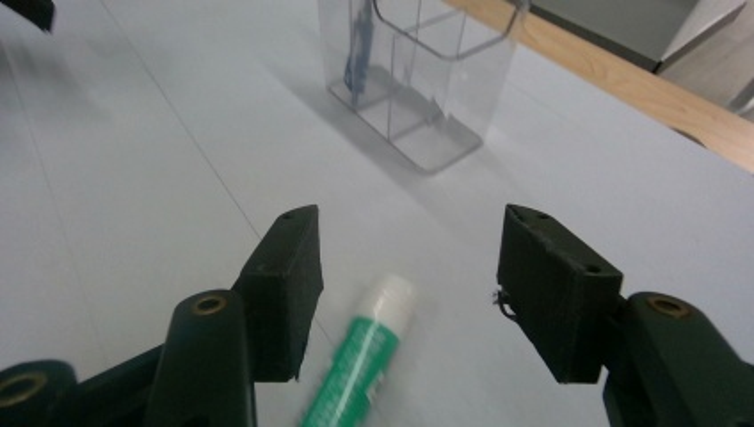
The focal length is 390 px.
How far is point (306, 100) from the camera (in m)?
0.306
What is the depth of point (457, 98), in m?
0.215
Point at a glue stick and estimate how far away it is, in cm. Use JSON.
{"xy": [338, 408], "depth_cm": 15.0}
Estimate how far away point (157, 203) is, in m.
0.241
